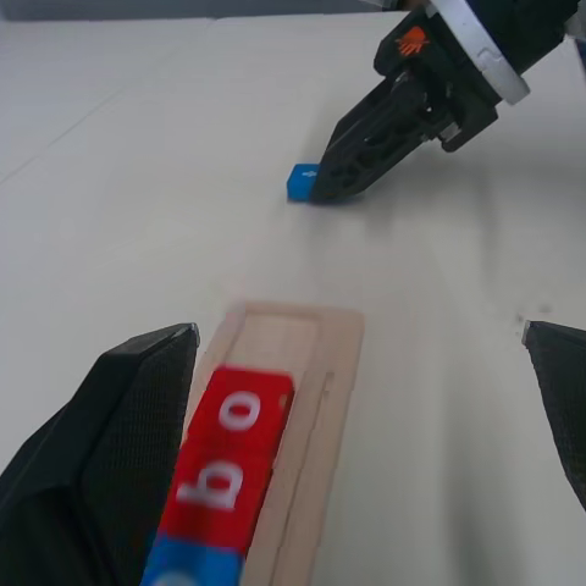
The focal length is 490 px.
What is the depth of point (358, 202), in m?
0.268
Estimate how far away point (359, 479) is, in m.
0.156
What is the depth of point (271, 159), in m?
0.310
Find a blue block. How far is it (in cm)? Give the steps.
Location: (303, 177)
Endpoints: (294, 200), (308, 163)
Apparent span = √((308 - 294)² + (200 - 163)²) = 40 px
Real span ≈ 2.2 cm
Distance from the camera = focal length × real span / apparent span = 490 × 2.2 / 40 = 26.9 cm
